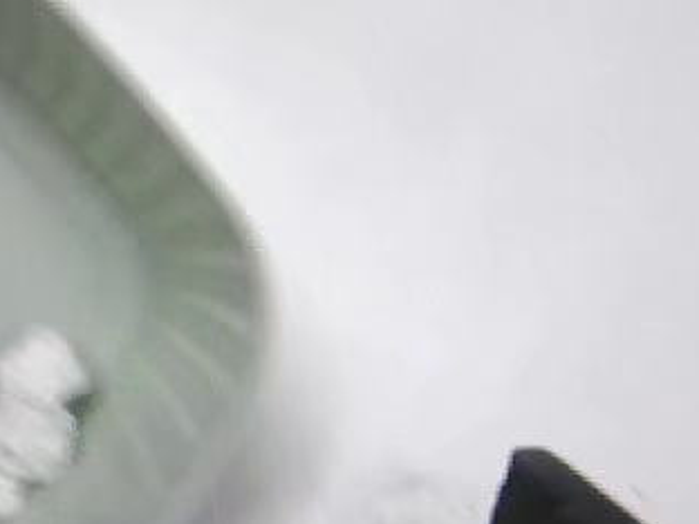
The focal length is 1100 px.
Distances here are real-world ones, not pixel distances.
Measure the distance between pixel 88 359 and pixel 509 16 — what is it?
145 mm

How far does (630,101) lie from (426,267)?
72 mm

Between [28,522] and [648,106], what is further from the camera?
[648,106]

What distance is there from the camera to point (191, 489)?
263 millimetres

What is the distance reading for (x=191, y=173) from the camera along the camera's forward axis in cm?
27.8

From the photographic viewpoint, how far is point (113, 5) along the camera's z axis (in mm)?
294

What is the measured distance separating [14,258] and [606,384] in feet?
0.499

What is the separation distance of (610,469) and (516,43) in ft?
0.375

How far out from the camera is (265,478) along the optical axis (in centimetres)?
26.7

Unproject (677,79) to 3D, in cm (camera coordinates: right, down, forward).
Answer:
(8.6, -4.8, 30.9)

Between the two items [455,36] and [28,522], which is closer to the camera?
[28,522]

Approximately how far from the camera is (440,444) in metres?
0.275

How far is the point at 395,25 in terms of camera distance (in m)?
0.303

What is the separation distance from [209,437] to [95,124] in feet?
0.277

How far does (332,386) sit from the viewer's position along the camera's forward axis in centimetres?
27.5

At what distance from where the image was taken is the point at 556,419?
0.920 ft

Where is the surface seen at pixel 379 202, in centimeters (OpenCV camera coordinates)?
(0.8, -1.5, 28.9)

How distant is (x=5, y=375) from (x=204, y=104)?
88mm

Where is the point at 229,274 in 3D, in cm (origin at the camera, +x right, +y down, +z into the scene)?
(-3.0, 0.3, 27.7)

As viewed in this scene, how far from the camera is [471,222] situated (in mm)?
291
